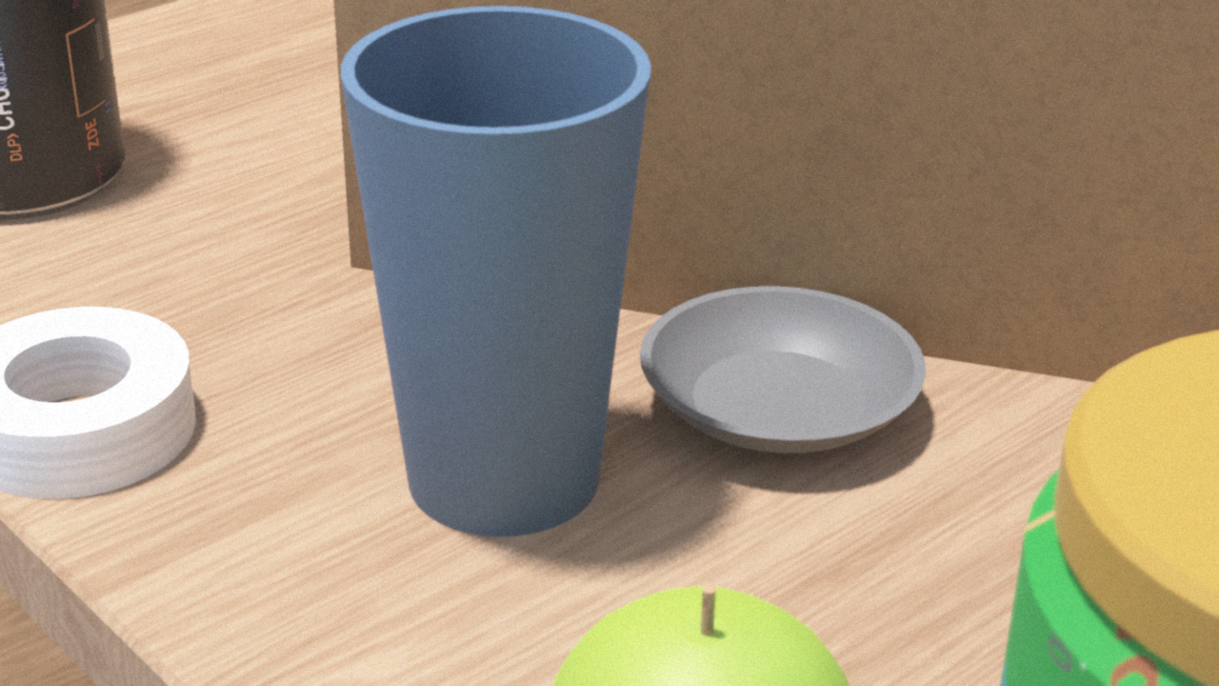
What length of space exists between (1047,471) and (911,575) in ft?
0.193

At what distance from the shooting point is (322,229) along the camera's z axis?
23.85 inches

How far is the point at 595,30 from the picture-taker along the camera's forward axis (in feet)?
1.494

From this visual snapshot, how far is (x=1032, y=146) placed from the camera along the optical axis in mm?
507

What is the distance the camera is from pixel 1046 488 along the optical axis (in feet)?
0.993

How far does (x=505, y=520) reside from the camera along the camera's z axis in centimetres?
47.3

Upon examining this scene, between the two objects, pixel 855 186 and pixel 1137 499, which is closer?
pixel 1137 499

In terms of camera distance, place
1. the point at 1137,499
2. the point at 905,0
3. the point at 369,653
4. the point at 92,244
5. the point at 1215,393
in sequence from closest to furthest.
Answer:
the point at 1137,499 → the point at 1215,393 → the point at 369,653 → the point at 905,0 → the point at 92,244

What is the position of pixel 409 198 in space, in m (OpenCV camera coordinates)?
(-0.043, -0.031, 0.423)

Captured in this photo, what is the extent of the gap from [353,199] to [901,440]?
17.6 cm

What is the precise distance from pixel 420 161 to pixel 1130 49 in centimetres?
18.8

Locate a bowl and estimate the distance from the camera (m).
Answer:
[782,368], 0.534 m

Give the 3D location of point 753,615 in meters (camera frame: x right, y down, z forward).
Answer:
(0.027, 0.051, 0.366)

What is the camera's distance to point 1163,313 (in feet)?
1.711

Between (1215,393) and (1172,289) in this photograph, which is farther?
(1172,289)

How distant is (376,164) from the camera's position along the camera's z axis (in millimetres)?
425

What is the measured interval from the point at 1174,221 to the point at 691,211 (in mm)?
129

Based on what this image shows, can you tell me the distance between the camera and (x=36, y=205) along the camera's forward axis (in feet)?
1.981
